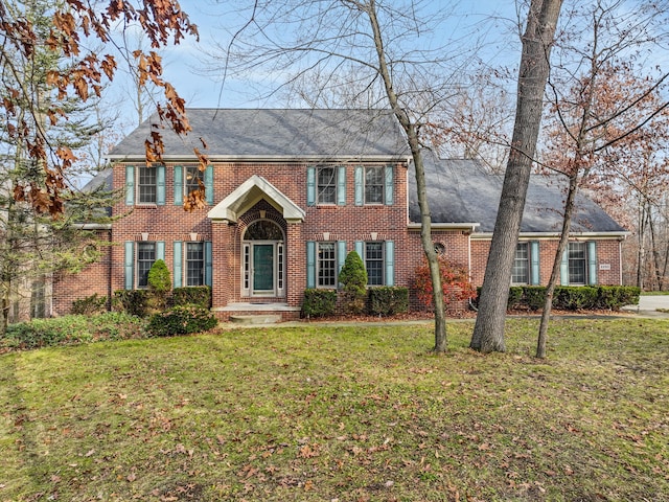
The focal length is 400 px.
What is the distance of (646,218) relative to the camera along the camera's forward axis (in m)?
31.6

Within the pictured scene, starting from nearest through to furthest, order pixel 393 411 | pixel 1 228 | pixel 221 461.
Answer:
pixel 221 461 < pixel 393 411 < pixel 1 228

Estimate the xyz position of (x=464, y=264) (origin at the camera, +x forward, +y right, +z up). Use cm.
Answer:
(1426, 467, -47)

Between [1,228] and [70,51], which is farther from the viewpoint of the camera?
[1,228]

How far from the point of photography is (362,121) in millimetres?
9359

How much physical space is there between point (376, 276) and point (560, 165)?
25.8 ft

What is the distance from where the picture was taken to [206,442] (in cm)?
431

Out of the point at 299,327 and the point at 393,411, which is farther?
the point at 299,327

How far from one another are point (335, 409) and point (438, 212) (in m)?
10.9

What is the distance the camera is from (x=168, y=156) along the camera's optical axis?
13812mm

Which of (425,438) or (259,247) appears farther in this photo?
(259,247)

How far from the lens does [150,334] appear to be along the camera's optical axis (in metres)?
10.4

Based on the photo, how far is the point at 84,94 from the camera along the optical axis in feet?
8.50

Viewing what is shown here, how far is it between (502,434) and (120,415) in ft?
15.2

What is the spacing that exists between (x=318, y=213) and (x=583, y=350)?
8946mm

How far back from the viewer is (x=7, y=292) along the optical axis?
9938 mm

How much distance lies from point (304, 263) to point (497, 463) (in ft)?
33.3

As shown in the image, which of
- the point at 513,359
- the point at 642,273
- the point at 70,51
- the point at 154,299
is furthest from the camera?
the point at 642,273

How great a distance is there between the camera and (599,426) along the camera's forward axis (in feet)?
14.8

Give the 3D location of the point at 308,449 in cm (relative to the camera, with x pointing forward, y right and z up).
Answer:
(410, -26, -204)

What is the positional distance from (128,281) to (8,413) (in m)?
9.21

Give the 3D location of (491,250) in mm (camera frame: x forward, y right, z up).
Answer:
(8062, 3189, 11)

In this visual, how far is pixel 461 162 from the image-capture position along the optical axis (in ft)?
64.8
